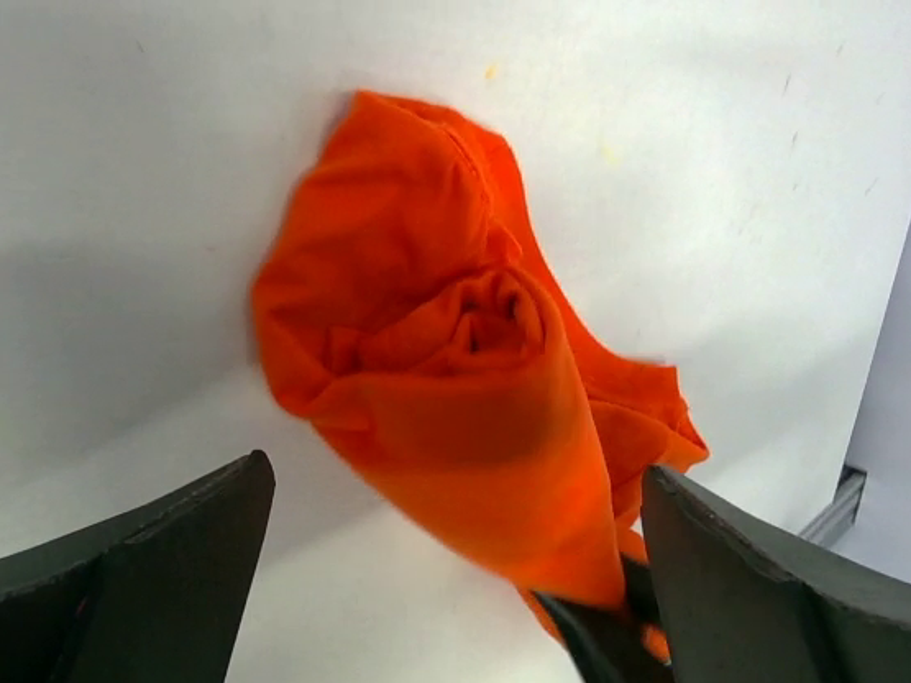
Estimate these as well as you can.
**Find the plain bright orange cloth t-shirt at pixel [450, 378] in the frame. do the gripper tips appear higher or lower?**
Lower.

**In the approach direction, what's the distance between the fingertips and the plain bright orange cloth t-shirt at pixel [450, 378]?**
3.3 cm.

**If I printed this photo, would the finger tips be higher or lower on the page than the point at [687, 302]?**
Lower.

